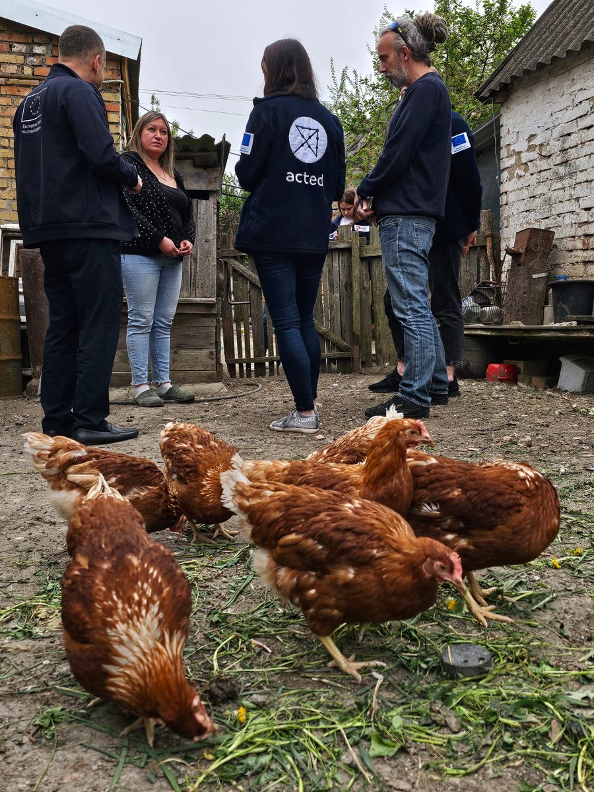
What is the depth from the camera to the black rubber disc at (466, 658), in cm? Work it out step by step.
Edges: (441, 660), (492, 660)
Real size across the view ≈ 15.7 cm
Apparent size = 492 - 441 = 51 px
Focal length ≈ 640 px
Distance from the camera = focal length × real size / apparent size = 640 × 15.7 / 51 = 197.0 cm
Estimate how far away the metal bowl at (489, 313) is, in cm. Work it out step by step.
Edges: (480, 315), (502, 315)
Real size across the view ≈ 31.6 cm
Apparent size = 502 - 480 = 22 px
Distance from the camera = focal length × real size / apparent size = 640 × 31.6 / 22 = 919.3 cm
